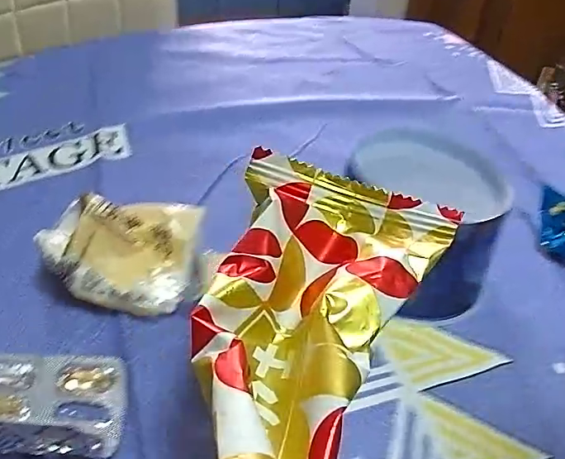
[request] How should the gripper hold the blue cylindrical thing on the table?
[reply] Gently around its sides, keeping it upright.
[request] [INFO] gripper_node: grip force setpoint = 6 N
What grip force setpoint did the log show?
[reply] The grip force setpoint was 6 N.
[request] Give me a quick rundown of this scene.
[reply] A table with a blue-purple printed cover holds a few small items. A shiny gold, red and white wrapper is up front, with a crumpled translucent wrapper and a pill blister pack to the left and a blue cylindrical object behind. Part of a shiny blue item shows at the right edge.
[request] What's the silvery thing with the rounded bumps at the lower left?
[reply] A pill blister pack.
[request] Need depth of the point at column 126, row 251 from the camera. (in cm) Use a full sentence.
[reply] From the lens, the point at column 126, row 251 is about 20.4 cm away.
